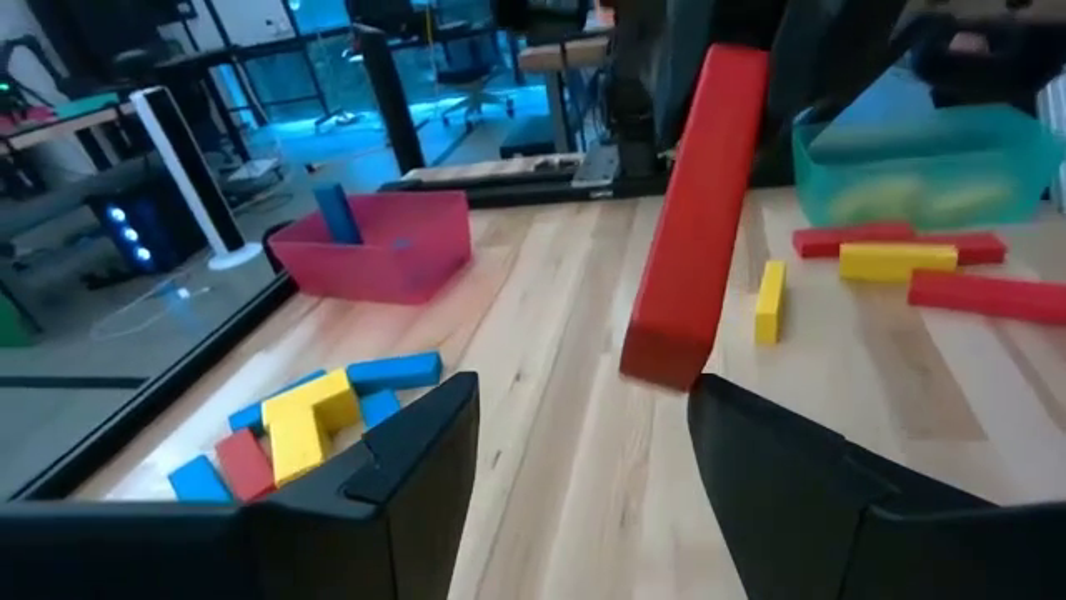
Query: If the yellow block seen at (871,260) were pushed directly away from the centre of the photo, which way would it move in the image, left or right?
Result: Right.
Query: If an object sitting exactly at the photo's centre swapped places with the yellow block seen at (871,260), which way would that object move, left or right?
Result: Right.
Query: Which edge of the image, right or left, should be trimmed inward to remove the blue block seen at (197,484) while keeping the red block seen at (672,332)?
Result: Left.
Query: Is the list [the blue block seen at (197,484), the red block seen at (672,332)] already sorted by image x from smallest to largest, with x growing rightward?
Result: Yes.
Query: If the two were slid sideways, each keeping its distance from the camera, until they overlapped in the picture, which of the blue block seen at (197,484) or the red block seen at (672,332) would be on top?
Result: The red block.
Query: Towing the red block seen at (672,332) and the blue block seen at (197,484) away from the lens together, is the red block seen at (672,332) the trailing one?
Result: Yes.
